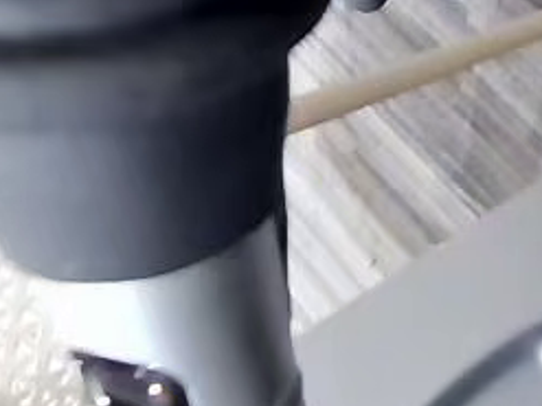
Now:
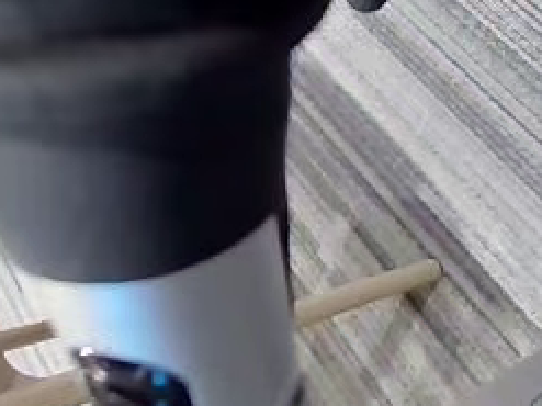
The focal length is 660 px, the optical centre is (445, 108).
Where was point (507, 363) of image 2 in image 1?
out of view
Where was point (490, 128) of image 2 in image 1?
out of view
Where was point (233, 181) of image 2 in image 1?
on the gripper
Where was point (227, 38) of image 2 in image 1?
on the gripper
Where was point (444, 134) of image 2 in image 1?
out of view
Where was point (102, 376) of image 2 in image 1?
on the gripper
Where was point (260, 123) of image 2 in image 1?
on the gripper
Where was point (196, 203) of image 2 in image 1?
on the gripper
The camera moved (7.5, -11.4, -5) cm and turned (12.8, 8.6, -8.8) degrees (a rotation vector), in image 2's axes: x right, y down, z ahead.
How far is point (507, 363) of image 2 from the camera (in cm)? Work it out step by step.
Match in image 1: out of view, so can't triangulate
Depth by eye ≈ 65.9 cm
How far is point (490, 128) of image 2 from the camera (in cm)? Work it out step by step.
Match in image 1: out of view, so can't triangulate
Depth by eye ≈ 64.3 cm
